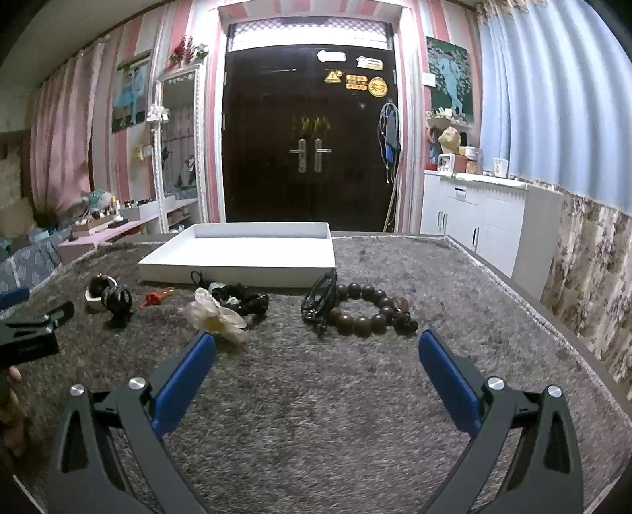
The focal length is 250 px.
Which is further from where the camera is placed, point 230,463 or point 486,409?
point 230,463

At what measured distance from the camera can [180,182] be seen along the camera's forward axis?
1.79 metres

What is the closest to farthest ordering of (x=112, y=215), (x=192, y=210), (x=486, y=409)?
(x=486, y=409) → (x=112, y=215) → (x=192, y=210)

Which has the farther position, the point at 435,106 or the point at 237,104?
the point at 237,104

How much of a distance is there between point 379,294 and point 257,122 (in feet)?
6.28

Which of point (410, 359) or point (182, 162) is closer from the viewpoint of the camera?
point (410, 359)

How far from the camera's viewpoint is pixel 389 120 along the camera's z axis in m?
1.74

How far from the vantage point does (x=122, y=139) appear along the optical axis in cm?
141.8

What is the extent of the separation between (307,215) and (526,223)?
1621mm

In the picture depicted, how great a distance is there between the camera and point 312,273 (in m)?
0.34

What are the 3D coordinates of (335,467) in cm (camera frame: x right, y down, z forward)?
(1.3, 14.0, 12.0)

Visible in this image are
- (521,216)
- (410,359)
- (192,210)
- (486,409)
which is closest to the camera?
(486,409)

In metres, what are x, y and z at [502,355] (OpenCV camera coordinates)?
(0.207, 0.109, 0.200)

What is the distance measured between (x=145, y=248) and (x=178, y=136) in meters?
1.54

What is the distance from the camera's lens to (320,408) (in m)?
0.17

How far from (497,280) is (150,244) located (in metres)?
0.77

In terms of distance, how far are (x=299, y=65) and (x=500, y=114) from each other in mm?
1614

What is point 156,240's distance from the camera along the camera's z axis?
564 millimetres

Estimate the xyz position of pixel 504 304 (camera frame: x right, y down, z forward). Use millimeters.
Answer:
(290, 72, 294)

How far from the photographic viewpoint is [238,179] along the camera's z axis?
1.92 m

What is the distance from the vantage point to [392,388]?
0.609ft

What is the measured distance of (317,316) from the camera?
0.27 meters

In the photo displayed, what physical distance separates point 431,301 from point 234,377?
0.27 meters
